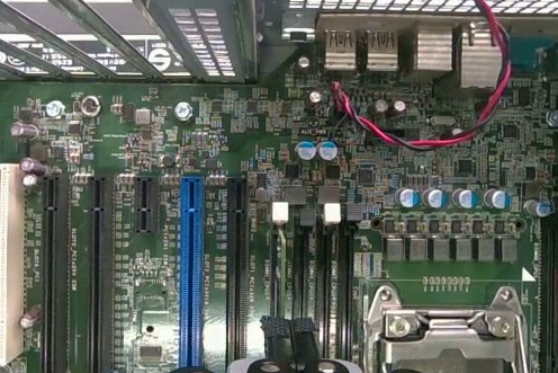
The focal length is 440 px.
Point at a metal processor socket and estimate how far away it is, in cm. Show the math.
Location: (448, 343)
Edge pixels: (376, 352), (528, 352)
Apparent span = 528 - 376 = 152 px
True span: about 7.0 cm
Distance = focal length * true span / apparent span = 440 * 7.0 / 152 = 20.3 cm
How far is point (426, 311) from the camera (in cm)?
20.0
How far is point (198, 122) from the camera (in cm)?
20.3
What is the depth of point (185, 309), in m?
0.194
